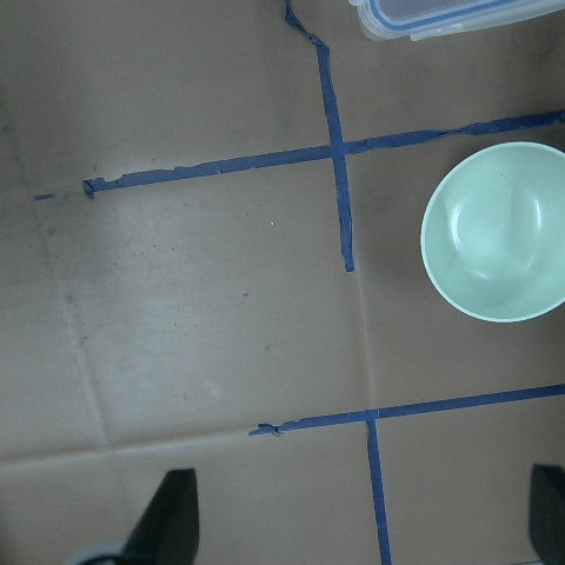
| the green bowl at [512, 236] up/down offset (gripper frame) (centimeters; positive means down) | -6.9 |
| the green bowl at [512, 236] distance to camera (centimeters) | 44.9 |
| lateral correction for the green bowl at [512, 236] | right |
